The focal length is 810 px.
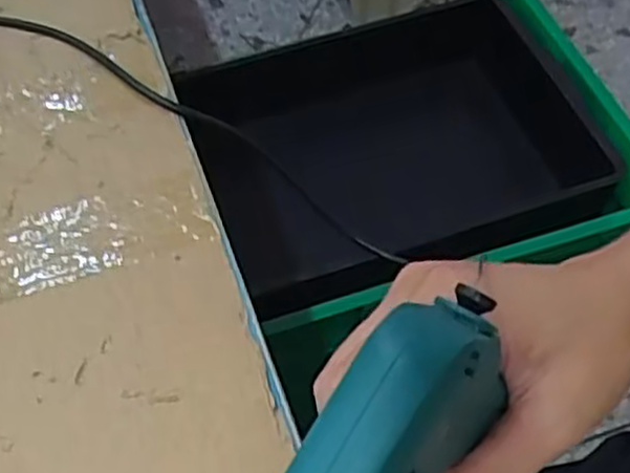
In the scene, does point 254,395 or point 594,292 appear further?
point 254,395

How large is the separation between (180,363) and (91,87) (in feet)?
0.576

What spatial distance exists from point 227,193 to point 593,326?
1.878 ft

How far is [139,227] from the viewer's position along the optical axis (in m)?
0.390

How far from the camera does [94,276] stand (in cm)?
37.2

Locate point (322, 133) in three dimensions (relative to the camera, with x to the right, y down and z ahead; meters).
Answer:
(0.009, -0.136, 1.111)

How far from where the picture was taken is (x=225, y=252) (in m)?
0.379

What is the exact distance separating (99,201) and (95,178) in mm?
15

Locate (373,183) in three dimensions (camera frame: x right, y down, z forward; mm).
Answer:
(81, -72, 1148)

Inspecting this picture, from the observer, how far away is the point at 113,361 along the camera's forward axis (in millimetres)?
348

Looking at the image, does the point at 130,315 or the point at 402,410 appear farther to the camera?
the point at 130,315

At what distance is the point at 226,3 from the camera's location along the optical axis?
1.588m

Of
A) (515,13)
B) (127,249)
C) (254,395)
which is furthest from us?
(515,13)

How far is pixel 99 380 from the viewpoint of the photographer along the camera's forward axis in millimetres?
344

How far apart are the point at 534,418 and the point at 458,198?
0.935 metres

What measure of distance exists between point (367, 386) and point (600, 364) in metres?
0.104

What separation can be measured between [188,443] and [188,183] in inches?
5.39

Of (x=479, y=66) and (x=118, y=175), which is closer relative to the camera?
(x=118, y=175)

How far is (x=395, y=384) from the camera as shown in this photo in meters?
0.197

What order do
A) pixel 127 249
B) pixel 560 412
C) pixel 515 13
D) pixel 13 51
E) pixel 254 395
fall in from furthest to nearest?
pixel 515 13, pixel 13 51, pixel 127 249, pixel 254 395, pixel 560 412

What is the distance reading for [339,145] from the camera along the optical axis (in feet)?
3.701

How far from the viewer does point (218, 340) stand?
353 mm

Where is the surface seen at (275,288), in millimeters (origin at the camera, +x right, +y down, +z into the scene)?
(-42, 55, 842)
